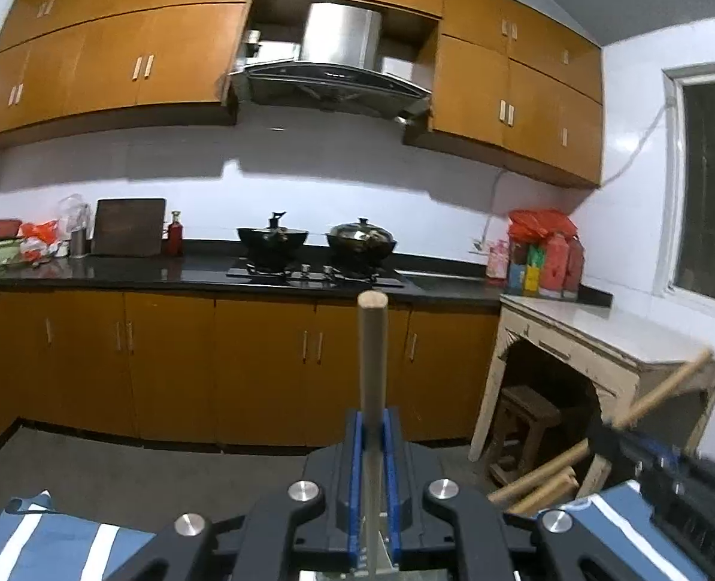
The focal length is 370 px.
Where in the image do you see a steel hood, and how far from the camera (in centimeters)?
(331,76), 133.7 centimeters

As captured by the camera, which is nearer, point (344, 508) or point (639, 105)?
point (344, 508)

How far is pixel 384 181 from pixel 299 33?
985 mm

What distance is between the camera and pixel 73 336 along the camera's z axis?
118.0 cm

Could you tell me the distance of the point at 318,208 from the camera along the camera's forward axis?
1.861 meters

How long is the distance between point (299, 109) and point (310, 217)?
58.8 cm

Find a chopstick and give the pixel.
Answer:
(373,368)

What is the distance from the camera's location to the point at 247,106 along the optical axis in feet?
5.542

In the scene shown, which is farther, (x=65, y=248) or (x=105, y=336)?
(x=65, y=248)

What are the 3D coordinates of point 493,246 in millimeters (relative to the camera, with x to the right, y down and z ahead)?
(791, -270, 2042)

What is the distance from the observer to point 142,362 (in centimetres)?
127.1

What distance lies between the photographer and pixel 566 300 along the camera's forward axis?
173.6 centimetres

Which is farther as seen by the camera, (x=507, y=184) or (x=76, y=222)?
(x=507, y=184)

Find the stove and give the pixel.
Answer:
(314,274)

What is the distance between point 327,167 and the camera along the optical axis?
183.3cm

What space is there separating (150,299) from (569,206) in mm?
2360

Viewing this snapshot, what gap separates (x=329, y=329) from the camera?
140.3cm

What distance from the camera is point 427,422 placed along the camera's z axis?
1.594 m

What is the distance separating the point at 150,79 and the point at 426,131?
50.66 inches

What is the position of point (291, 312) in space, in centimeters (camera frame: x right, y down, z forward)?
(-24.5, 7.9, 136.1)
